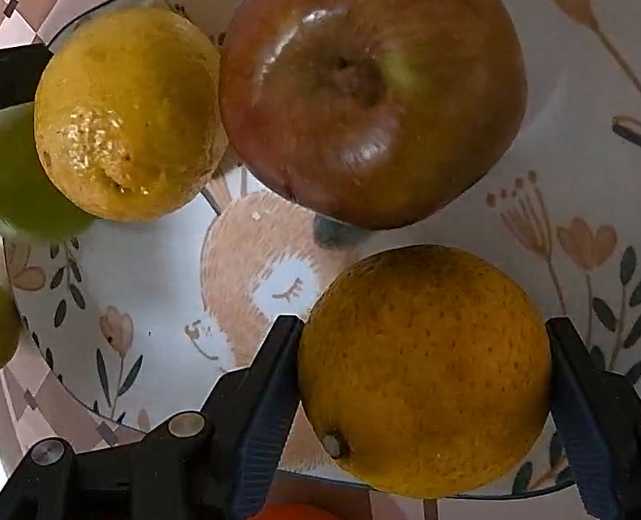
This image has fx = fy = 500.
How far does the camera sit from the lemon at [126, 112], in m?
0.114 metres
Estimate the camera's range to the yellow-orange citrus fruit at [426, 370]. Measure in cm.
8.0 centimetres
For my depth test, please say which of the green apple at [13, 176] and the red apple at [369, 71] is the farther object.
the green apple
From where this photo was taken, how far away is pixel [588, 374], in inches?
3.1 inches
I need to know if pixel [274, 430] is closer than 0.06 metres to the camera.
no
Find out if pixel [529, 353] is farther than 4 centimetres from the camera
yes
